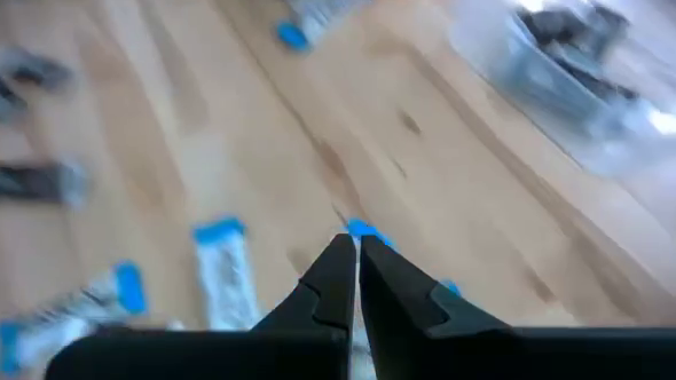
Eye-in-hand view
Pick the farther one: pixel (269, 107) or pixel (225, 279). Pixel (269, 107)
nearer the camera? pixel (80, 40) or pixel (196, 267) Pixel (196, 267)
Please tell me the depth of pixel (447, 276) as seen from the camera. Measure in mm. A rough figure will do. 238 mm
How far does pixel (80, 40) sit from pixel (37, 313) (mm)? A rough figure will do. 253 mm
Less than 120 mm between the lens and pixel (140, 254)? No
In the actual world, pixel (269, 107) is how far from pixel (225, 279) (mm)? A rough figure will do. 142 mm
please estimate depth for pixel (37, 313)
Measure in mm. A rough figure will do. 241 mm
